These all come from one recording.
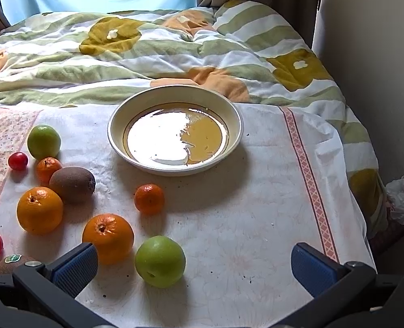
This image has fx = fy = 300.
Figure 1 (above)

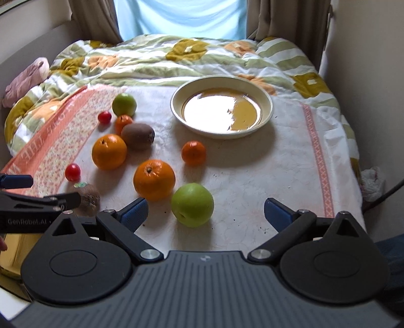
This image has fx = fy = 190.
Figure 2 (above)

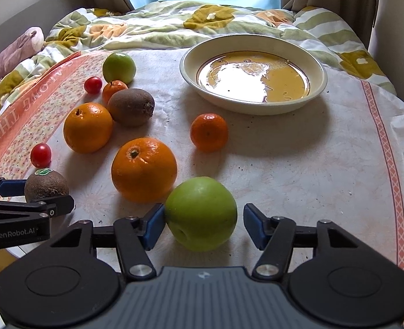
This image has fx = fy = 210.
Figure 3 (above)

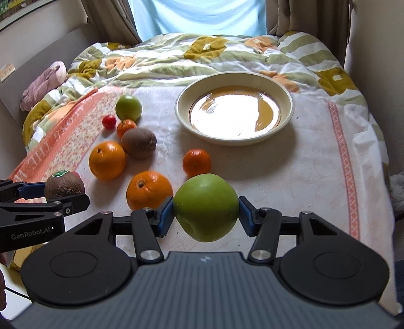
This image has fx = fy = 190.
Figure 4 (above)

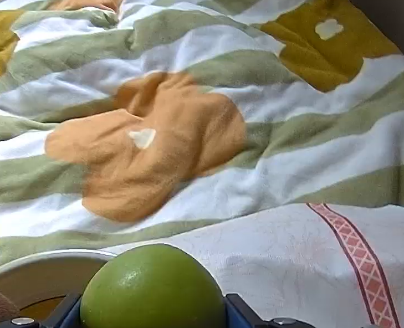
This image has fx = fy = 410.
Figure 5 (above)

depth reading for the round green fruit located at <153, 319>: 11.0 centimetres
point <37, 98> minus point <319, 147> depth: 12.7 centimetres
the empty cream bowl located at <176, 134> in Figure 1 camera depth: 46.2 centimetres
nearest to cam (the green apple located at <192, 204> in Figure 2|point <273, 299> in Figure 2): Point <273, 299> in Figure 2
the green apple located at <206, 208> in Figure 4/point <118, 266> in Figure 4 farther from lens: The green apple located at <206, 208> in Figure 4
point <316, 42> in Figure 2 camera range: 101.8 centimetres
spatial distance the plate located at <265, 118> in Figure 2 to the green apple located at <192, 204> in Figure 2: 20.8 centimetres
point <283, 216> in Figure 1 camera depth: 37.4 centimetres
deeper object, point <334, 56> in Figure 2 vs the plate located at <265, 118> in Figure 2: Point <334, 56> in Figure 2
